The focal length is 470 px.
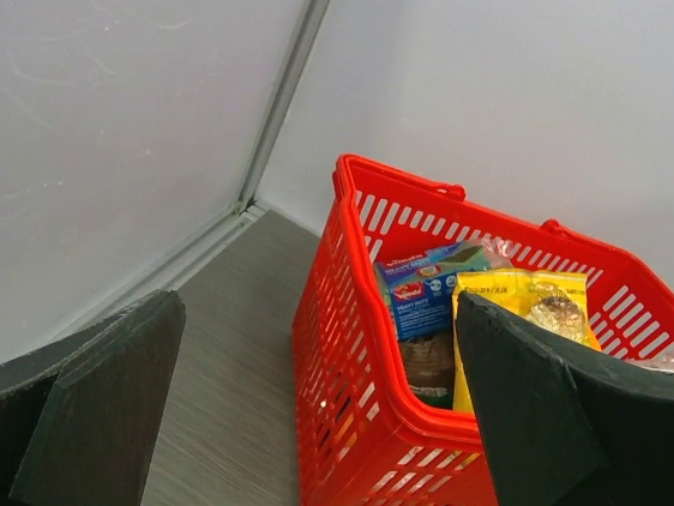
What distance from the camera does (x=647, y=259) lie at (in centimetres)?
69.4

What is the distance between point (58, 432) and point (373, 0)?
0.692 metres

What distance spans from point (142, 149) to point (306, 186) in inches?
14.53

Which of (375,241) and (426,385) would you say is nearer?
(426,385)

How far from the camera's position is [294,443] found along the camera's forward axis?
18.91 inches

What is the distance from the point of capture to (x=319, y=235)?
79.8 cm

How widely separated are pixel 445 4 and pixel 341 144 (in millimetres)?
249

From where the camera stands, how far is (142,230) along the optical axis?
55.8 centimetres

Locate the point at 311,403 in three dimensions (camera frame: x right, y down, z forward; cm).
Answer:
(-2.4, 14.2, 44.5)

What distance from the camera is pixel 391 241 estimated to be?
1.789 feet

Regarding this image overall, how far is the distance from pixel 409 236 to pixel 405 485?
0.281 metres

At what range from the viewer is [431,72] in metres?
0.668

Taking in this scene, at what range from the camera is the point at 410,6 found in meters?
0.638

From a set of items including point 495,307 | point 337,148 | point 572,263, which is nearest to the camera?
point 495,307

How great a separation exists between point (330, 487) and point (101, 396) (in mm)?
312

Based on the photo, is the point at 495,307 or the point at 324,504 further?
the point at 324,504

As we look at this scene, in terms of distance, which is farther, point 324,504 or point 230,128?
point 230,128

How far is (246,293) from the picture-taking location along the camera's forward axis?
0.619 meters

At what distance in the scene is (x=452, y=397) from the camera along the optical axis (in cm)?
47.1

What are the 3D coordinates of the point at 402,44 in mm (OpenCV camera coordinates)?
(92, -295, 663)

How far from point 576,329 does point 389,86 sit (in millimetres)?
422

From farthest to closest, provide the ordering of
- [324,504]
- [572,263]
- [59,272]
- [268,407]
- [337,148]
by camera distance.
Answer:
[337,148], [572,263], [268,407], [59,272], [324,504]

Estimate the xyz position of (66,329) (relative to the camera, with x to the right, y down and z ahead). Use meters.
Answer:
(-0.290, 0.082, 0.497)
